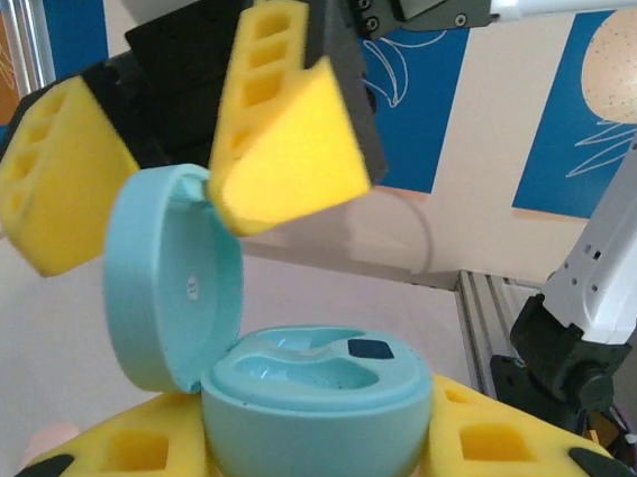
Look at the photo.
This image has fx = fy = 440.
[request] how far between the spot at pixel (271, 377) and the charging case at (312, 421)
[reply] Roughly 1.7 cm
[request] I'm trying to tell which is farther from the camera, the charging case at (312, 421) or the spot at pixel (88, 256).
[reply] The spot at pixel (88, 256)
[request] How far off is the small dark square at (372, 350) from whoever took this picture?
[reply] Roughly 8.3 cm
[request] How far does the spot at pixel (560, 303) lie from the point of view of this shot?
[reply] Roughly 38.6 cm
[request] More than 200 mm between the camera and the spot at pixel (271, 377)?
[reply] No
